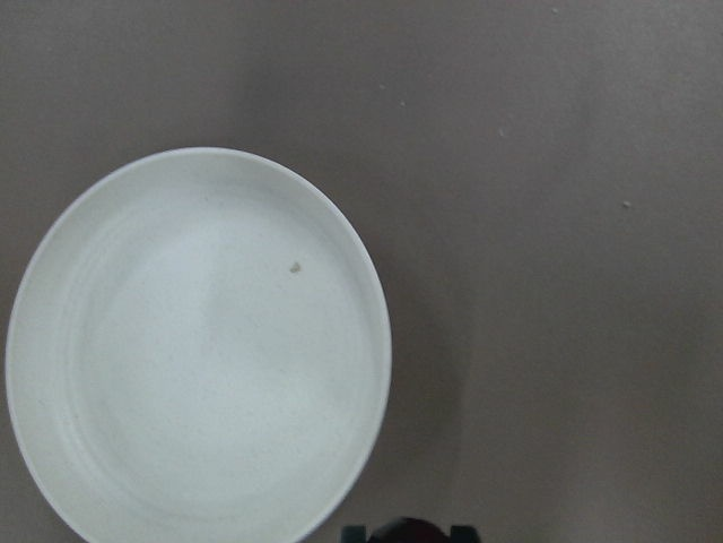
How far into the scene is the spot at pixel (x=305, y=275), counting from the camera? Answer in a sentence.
The depth is 265 millimeters.
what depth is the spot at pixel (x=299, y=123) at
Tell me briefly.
280 millimeters from the camera.
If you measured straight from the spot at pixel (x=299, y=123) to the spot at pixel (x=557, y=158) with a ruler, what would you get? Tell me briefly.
Roughly 133 millimeters.
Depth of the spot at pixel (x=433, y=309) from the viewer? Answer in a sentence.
The camera is 255 millimeters from the spot at pixel (x=433, y=309).
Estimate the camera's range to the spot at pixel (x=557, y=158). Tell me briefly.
Roughly 252 millimeters from the viewpoint.
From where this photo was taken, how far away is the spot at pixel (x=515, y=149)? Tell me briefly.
Looks like 257 millimeters.
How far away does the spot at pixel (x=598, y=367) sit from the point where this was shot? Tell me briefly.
Approximately 239 millimeters.
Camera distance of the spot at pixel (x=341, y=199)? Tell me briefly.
Maybe 271 millimeters.
